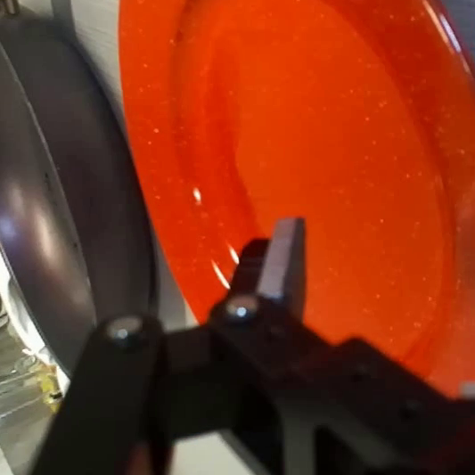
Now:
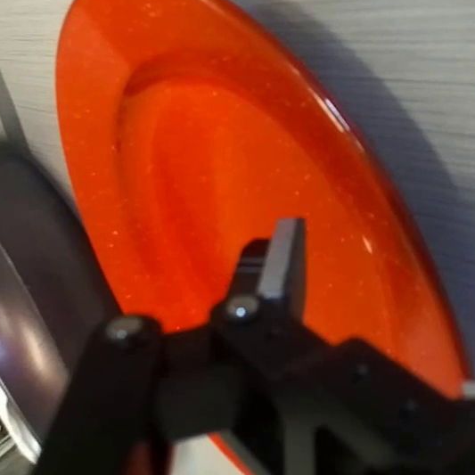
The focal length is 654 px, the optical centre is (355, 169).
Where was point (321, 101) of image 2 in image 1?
[436, 18]
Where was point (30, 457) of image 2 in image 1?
[24, 338]
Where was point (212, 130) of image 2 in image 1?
[286, 38]
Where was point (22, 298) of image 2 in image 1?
[42, 182]
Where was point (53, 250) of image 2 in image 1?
[87, 138]
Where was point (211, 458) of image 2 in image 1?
hidden
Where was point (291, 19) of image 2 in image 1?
out of view
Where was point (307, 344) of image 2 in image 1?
on the gripper
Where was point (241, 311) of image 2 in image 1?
on the gripper
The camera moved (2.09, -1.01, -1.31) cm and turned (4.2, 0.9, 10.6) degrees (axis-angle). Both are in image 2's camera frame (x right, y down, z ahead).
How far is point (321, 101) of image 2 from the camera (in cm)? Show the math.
Match in image 1: (436, 18)
Lens distortion: small
Corrected for the turn = (436, 18) rotated by (-4.2, -0.9, -10.6) degrees = (400, 57)
Shift in x = 400 − 321 = 79 px
Pixels from centre = 400 − 355 = 45 px
Depth = (focal length × move right − pixels from centre × move ahead) / shift = (654 × 2.09 − 45 × (-1.31)) / 79 = (1366.86 − (-58.95)) / 79 = 1425.81 / 79 = 18.0 cm
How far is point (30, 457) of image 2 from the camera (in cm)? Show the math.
Match in image 1: (24, 338)
Lens distortion: small
Corrected for the turn = (24, 338) rotated by (-4.2, -0.9, -10.6) degrees = (45, 453)
Shift in x = 45 − 30 = 15 px
Pixels from centre = 45 − 355 = -310 px
Depth = (focal length × move right − pixels from centre × move ahead) / shift = (654 × 2.09 − (-310) × (-1.31)) / 15 = (1366.86 − 406.1) / 15 = 960.76 / 15 = 64.1 cm
